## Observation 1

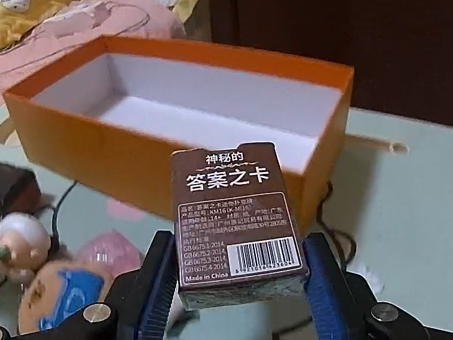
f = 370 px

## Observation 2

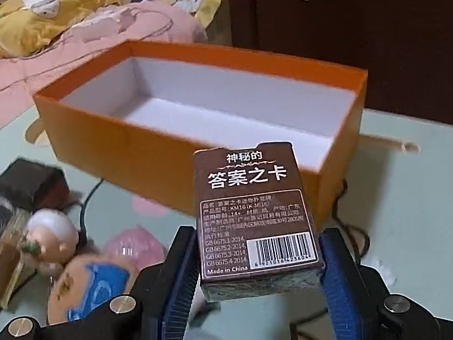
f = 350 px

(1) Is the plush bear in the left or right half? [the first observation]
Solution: left
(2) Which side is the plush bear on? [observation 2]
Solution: left
